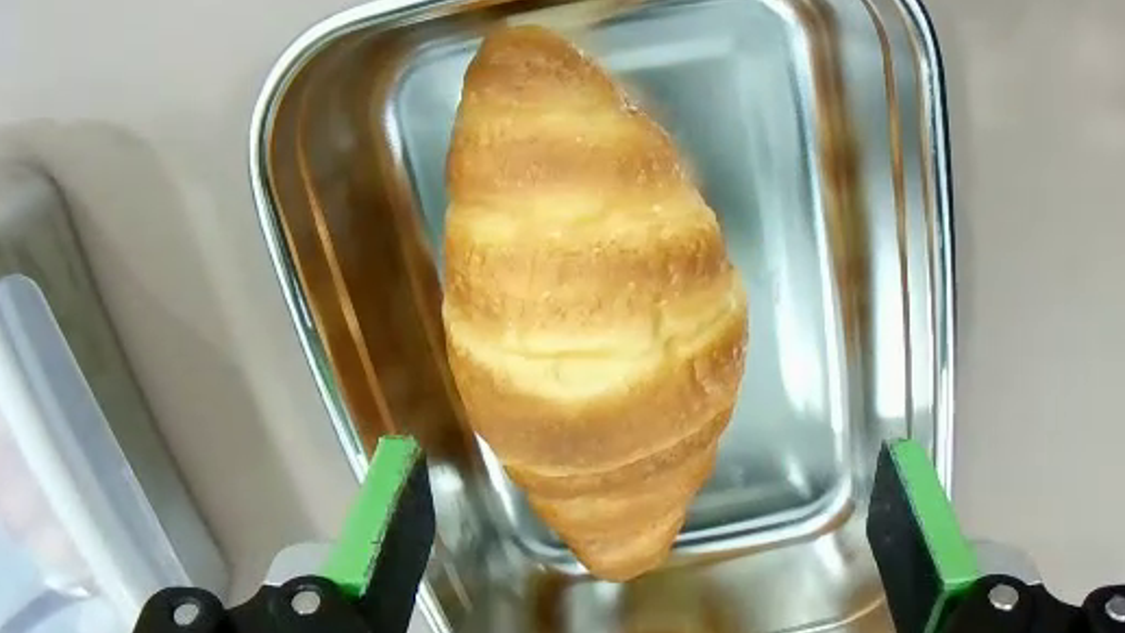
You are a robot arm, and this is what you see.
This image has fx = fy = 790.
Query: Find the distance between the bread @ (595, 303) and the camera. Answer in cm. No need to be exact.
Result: 15 centimeters
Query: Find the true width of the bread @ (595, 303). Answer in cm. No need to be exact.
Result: 6 centimeters
